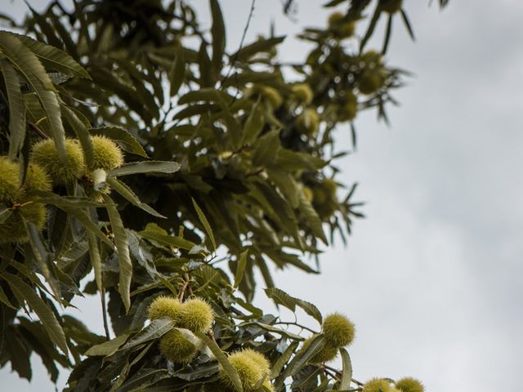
Could you estimate how far the green leaf at x=121, y=252 is from the camera?
Options: 1049 millimeters | 2120 millimeters | 3014 millimeters | 1491 millimeters
1049 millimeters
Could you estimate how far the green spiky husk at x=54, y=163 is from the camera?
Options: 1031 millimeters | 488 millimeters
1031 millimeters
Could you estimate how far the thin twig at x=105, y=313 is from the camera?
Options: 1288 millimeters | 2080 millimeters
1288 millimeters
Could you estimate how far the spot at pixel x=11, y=52 is from the camera?
Options: 220 millimeters | 461 millimeters | 2030 millimeters | 967 millimeters
967 millimeters
